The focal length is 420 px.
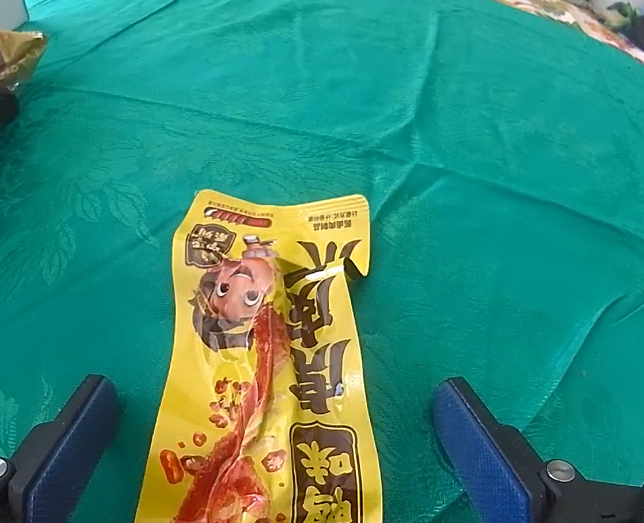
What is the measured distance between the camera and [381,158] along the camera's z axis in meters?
0.183

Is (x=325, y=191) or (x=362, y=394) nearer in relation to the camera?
(x=362, y=394)

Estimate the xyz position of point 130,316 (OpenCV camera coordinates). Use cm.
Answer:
(-6.2, 1.8, 12.6)

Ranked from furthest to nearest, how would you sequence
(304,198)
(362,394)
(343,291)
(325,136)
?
(325,136), (304,198), (343,291), (362,394)

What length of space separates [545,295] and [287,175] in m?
0.115

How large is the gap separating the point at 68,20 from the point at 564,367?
46.5 cm

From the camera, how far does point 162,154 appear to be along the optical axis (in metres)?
0.177

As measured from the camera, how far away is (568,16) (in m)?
0.696

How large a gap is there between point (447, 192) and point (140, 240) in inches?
4.97

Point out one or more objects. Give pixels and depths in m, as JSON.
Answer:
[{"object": "yellow pouch", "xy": [262, 429], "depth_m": 0.106}]

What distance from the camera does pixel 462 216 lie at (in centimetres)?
16.5

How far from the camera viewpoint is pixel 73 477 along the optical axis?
0.073m

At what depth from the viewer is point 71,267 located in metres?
0.135

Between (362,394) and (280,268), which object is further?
(280,268)

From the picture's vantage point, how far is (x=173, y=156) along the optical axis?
6.93 inches

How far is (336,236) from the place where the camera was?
0.153 metres

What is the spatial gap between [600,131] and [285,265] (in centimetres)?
24.2

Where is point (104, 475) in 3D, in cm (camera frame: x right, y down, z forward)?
(-5.9, 6.0, 9.4)
